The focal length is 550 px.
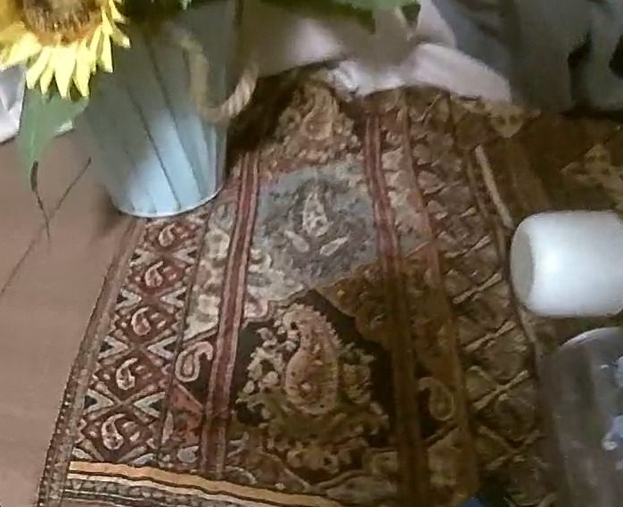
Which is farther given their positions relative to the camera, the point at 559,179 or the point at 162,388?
the point at 559,179

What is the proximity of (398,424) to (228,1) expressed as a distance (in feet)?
0.884

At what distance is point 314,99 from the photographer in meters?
0.523

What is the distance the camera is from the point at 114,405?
0.282 meters

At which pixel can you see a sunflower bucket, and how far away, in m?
(166, 127), 0.351 m

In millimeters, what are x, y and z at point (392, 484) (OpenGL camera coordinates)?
(43, -112, -253)

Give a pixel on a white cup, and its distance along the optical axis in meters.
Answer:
[573, 262], 0.301 meters

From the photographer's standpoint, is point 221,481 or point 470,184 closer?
point 221,481

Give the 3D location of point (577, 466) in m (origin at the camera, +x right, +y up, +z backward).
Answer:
(0.135, -0.097, -0.233)

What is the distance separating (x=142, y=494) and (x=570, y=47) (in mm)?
477

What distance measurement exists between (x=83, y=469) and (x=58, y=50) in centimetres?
21.9

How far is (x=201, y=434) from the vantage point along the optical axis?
0.888 ft

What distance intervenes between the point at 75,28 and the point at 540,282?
11.33 inches

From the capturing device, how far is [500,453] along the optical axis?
0.869 ft

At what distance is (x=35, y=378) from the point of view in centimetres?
29.6

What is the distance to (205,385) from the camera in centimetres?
29.5

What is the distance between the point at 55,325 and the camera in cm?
32.9

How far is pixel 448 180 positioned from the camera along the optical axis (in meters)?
0.451

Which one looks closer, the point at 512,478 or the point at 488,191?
the point at 512,478
